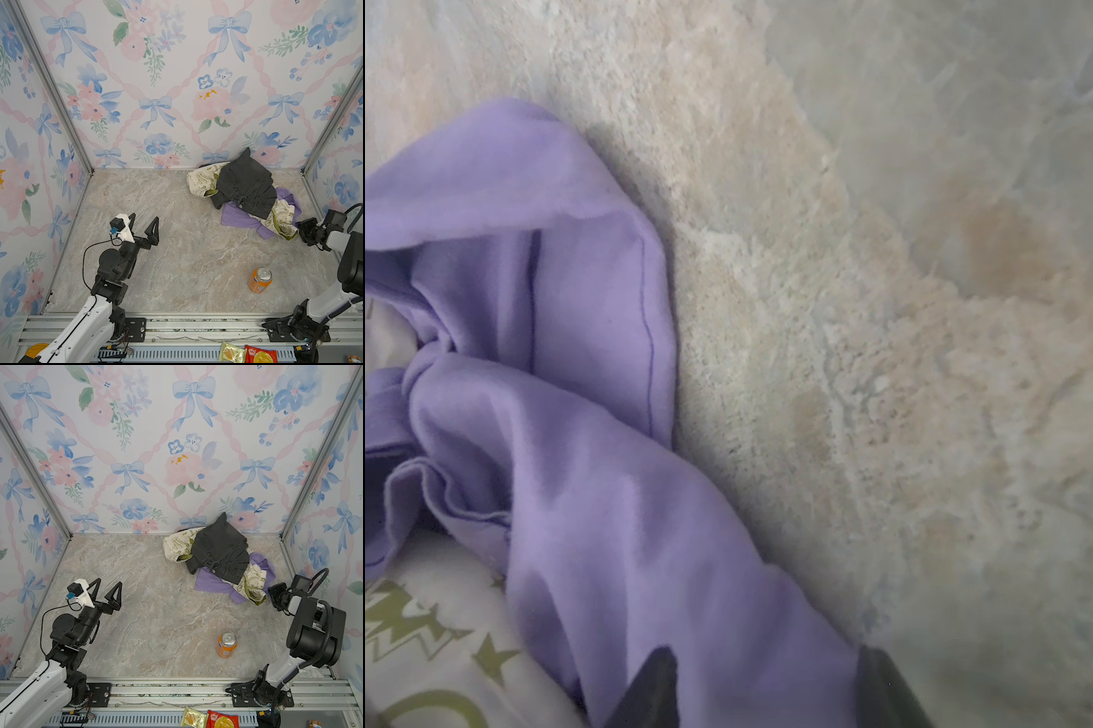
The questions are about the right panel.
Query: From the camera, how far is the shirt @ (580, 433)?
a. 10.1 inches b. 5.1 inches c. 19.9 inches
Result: b. 5.1 inches
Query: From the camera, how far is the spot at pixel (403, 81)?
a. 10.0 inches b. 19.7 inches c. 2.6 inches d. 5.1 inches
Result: a. 10.0 inches
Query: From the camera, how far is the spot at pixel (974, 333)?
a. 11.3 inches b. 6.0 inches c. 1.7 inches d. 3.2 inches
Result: d. 3.2 inches
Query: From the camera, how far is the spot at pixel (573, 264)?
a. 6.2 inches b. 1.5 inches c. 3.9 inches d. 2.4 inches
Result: a. 6.2 inches
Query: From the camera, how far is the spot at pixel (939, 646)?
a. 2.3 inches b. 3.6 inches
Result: b. 3.6 inches
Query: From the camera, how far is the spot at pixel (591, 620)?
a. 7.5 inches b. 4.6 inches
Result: b. 4.6 inches
